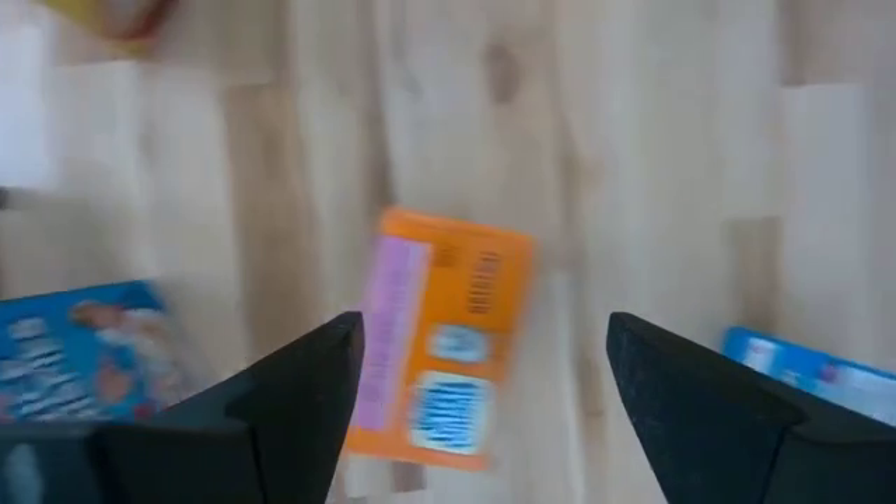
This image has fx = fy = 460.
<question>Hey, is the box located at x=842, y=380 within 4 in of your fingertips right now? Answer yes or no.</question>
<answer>no</answer>
